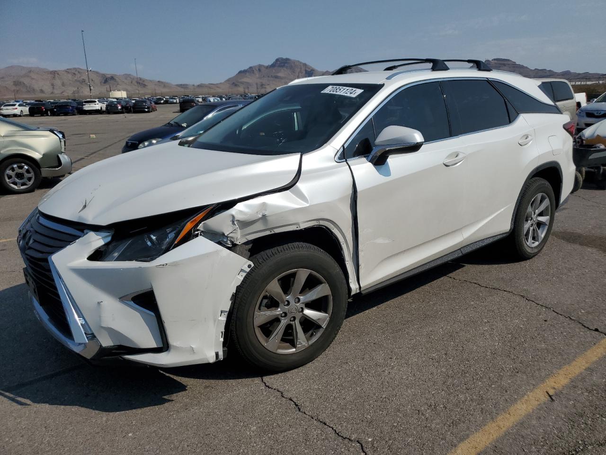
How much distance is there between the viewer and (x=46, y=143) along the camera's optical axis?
31.1ft

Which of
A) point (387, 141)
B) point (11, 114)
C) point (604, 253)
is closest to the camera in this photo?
point (387, 141)

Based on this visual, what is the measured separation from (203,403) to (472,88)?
3.34 metres

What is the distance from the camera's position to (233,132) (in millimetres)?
4043

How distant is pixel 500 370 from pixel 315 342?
117 cm

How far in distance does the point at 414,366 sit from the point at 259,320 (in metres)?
1.07

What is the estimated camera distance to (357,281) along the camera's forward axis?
3396 millimetres

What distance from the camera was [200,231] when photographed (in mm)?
2695

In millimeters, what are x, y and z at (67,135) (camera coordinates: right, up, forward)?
(-10800, 4222, 22969)

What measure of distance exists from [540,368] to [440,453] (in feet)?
3.67

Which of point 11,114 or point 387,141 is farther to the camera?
point 11,114

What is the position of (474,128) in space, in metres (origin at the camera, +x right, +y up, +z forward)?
(1.43, 0.83, 4.18)

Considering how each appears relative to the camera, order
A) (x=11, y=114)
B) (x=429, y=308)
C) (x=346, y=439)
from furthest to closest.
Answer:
(x=11, y=114), (x=429, y=308), (x=346, y=439)

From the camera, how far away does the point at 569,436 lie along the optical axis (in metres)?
2.54

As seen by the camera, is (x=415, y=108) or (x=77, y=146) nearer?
(x=415, y=108)

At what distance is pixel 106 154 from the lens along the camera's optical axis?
49.7 feet

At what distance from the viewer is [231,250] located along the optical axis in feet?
9.03

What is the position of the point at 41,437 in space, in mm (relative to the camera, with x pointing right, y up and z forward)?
(-1357, -1091, 2604)

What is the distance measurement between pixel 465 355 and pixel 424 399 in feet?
2.05

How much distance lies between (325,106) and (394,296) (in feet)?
5.62

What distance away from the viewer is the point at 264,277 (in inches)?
112

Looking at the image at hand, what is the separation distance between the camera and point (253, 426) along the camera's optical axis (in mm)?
2674

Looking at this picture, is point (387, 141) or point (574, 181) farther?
point (574, 181)
